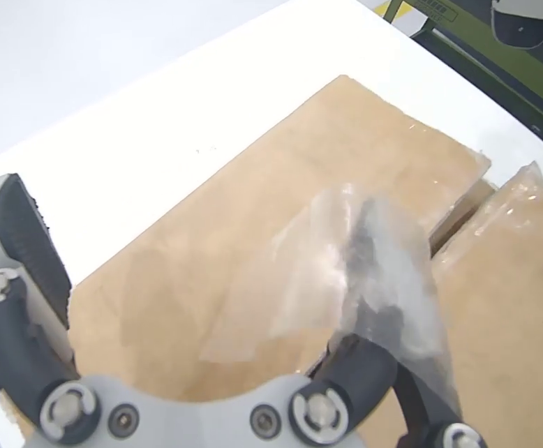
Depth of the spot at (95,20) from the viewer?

approximately 132.7 cm

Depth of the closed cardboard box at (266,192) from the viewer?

approximately 22.4 cm

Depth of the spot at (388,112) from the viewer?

approximately 25.6 cm

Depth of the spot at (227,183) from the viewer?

approximately 22.1 cm

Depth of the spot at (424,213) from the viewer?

approximately 22.3 cm

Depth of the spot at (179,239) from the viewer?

approximately 20.5 cm

